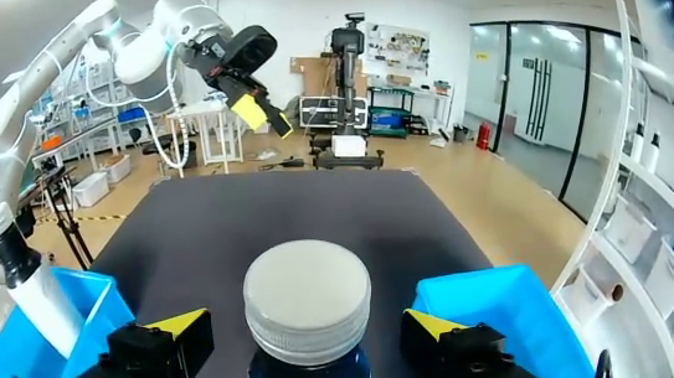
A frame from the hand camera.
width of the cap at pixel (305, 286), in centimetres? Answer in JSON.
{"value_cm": 3.7}

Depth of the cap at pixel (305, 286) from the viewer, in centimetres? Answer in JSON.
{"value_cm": 7.8}

